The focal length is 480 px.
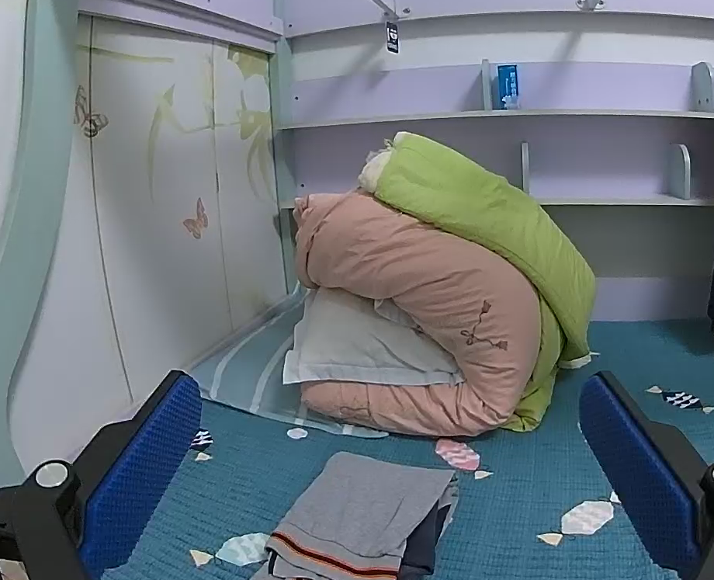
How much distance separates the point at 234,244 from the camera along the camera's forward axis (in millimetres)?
1260

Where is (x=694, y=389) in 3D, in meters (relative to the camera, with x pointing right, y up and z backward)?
(0.757, -0.248, -0.874)

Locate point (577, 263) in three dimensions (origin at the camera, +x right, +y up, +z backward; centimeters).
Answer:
(50.1, 5.3, -100.5)

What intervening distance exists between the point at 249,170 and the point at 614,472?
4.323 ft

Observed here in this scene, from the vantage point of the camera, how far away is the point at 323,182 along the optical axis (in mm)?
1464

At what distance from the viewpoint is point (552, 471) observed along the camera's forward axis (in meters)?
0.748

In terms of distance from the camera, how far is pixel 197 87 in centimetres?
105.0

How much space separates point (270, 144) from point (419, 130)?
45.6 cm

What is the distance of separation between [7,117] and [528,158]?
122.0cm

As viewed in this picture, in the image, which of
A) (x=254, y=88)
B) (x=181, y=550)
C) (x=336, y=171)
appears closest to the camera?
(x=181, y=550)

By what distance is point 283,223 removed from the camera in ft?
4.854

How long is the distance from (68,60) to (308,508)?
83.2 centimetres

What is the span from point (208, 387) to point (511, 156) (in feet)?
3.216

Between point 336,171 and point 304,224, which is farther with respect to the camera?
point 336,171

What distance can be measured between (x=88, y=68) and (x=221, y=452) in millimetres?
783

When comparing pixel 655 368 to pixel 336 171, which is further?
pixel 336 171

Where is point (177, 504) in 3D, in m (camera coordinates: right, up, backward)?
(-0.312, -0.374, -0.726)

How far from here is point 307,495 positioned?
699 millimetres

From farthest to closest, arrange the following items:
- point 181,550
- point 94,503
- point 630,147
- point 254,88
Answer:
point 254,88, point 630,147, point 181,550, point 94,503

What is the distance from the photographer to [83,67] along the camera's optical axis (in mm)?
722

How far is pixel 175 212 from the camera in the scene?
1.032 metres

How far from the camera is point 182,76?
0.993 m

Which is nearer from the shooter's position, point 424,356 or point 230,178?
point 424,356
